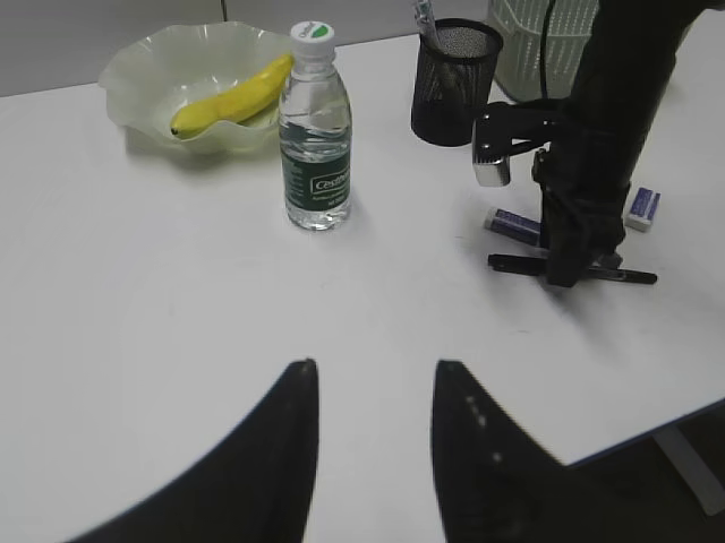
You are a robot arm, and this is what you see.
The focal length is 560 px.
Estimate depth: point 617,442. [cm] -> I'd say 37.7 centimeters.
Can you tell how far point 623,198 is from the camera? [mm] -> Close to 381 millimeters.
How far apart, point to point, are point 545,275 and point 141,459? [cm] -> approx 33.6 centimeters
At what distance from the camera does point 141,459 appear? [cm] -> About 35.6 centimeters.
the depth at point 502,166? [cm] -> Point 502,166 sits about 39.0 centimeters away.
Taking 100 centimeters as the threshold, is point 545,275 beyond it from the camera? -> no
